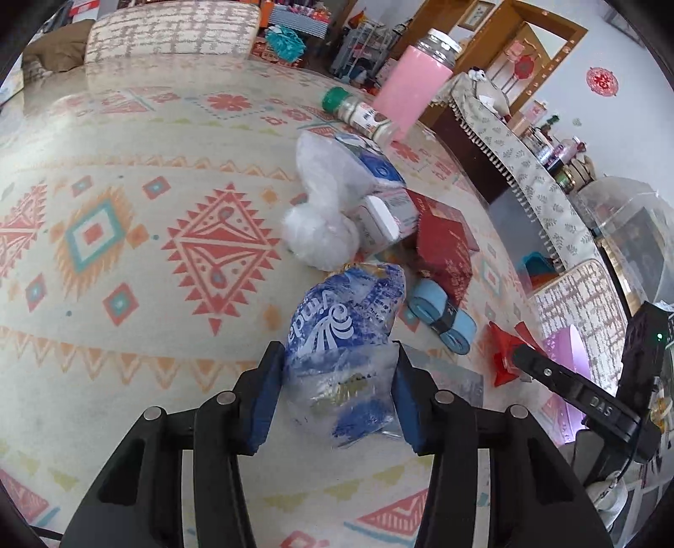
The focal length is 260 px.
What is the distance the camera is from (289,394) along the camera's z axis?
0.329ft

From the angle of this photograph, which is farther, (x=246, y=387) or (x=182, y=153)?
(x=182, y=153)

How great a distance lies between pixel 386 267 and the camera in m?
0.13

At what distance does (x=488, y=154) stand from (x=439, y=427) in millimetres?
1348

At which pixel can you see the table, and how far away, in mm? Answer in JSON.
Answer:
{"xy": [127, 295], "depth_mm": 105}

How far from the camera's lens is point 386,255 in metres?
0.20

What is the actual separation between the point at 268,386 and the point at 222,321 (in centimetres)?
5.5

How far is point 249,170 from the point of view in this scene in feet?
0.61

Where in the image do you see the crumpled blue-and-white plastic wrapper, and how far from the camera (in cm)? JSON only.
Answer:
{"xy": [346, 337], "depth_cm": 9.8}

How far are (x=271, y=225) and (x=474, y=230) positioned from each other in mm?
262

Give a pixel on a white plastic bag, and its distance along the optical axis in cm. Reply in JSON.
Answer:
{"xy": [320, 202], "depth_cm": 15.3}

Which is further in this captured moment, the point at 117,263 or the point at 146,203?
the point at 146,203

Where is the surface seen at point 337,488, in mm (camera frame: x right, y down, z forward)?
(1, 108, 102)

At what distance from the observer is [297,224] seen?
13.9cm

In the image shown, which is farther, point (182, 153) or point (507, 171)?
point (507, 171)

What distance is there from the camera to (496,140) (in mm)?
942

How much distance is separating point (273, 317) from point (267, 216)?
0.07 m

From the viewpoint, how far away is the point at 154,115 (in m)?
0.18

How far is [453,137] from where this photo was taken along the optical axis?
3.907 ft

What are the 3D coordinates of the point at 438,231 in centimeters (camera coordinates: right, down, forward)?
(7.2, -3.4, 17.0)
